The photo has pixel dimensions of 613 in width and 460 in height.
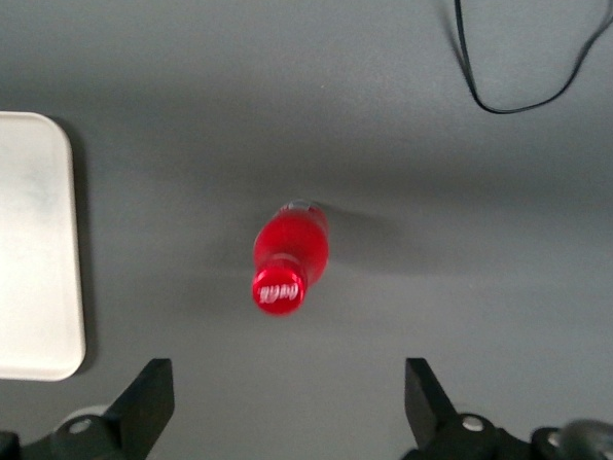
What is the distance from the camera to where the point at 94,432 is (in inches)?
3.71

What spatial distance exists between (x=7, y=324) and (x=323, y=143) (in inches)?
14.53

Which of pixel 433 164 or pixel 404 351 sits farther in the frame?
pixel 404 351

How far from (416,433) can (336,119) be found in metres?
0.286

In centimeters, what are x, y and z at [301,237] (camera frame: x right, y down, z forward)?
(-0.3, 0.5, 24.9)

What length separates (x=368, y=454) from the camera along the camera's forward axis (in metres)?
0.419

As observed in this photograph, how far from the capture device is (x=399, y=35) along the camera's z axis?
0.341 meters

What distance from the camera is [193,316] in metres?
0.396

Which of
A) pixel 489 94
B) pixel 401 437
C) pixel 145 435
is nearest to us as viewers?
pixel 145 435

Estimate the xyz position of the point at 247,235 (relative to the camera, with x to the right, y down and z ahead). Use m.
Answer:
(-0.056, 0.005, 0.379)

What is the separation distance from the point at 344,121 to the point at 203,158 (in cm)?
13.4

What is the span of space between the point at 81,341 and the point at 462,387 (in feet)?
1.280

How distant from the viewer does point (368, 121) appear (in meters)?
0.356

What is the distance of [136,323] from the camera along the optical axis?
0.400 metres

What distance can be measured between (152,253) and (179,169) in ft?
0.286

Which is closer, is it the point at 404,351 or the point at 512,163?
the point at 512,163

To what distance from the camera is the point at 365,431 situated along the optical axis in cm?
41.4

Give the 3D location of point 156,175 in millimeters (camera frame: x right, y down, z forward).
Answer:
(-140, -51, 372)

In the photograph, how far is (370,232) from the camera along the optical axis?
37.4 centimetres

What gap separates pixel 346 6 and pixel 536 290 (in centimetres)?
31.7

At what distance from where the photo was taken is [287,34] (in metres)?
0.345

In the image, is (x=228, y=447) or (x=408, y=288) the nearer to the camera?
(x=408, y=288)

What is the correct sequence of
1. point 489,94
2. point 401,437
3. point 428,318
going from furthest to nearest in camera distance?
point 401,437
point 428,318
point 489,94
